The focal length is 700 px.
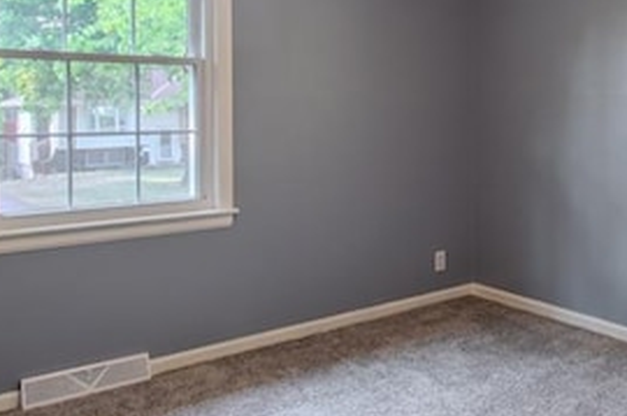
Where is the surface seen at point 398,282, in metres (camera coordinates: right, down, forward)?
(0.51, 0.43, 4.18)

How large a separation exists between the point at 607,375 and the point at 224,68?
2276 millimetres

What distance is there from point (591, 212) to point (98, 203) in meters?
2.41

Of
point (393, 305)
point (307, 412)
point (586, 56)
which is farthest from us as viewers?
point (393, 305)

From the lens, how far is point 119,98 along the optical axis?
10.9 ft

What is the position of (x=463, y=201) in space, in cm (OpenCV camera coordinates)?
(95, -4, 438)

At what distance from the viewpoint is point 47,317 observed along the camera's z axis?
10.6 ft

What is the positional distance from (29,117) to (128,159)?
1.46 feet

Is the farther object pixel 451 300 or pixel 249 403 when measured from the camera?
pixel 451 300

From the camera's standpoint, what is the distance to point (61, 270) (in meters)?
3.24

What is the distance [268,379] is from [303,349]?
0.38 meters

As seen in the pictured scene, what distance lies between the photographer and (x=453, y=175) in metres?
4.32

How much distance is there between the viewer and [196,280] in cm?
356

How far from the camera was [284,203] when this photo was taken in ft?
12.3

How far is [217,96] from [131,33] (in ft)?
1.54

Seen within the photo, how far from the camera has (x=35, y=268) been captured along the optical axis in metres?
3.19

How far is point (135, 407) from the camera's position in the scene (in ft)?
10.3

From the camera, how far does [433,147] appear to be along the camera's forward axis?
4.21 metres

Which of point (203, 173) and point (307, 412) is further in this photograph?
point (203, 173)

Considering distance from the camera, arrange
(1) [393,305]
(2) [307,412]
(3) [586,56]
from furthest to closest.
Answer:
(1) [393,305] > (3) [586,56] > (2) [307,412]

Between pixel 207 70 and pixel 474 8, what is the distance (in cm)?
177

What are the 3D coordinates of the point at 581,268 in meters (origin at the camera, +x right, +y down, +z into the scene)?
(1.46, 0.33, 3.70)

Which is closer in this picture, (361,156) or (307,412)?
(307,412)
